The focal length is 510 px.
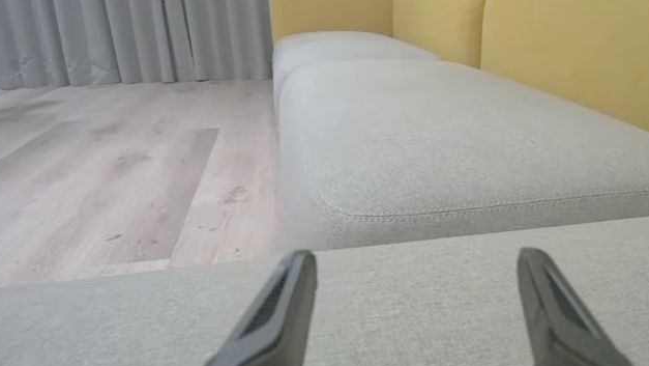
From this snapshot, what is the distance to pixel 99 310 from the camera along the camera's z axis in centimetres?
30.1

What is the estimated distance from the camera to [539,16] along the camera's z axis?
1181mm

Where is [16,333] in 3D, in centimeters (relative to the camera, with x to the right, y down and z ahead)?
(-16.1, 8.0, 28.8)

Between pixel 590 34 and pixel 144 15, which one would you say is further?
pixel 144 15

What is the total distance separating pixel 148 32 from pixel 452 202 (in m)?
3.337

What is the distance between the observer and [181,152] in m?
1.987

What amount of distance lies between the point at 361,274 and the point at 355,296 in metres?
0.028

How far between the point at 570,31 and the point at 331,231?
2.666 feet

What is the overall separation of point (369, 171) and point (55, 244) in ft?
3.288

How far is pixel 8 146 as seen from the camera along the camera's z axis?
2.162 metres

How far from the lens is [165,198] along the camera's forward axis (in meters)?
1.557

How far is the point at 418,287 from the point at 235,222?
1101 mm

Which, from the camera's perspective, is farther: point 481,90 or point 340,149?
point 481,90

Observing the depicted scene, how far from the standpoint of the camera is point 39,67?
3.504 metres

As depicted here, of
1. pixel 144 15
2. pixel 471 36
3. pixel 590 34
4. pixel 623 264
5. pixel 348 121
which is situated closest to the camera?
pixel 623 264

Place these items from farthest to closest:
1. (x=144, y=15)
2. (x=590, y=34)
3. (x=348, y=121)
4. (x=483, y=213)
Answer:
(x=144, y=15)
(x=590, y=34)
(x=348, y=121)
(x=483, y=213)

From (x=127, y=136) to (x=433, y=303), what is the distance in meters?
2.177

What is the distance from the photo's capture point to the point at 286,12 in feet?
9.006

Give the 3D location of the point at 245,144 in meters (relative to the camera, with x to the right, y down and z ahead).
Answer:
(-0.295, -0.144, 2.067)

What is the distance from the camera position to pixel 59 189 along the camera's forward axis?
167.3cm

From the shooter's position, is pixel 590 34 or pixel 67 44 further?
pixel 67 44

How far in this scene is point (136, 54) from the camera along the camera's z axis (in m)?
3.523

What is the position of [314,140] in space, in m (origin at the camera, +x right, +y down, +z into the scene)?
(-0.012, -0.060, 0.748)
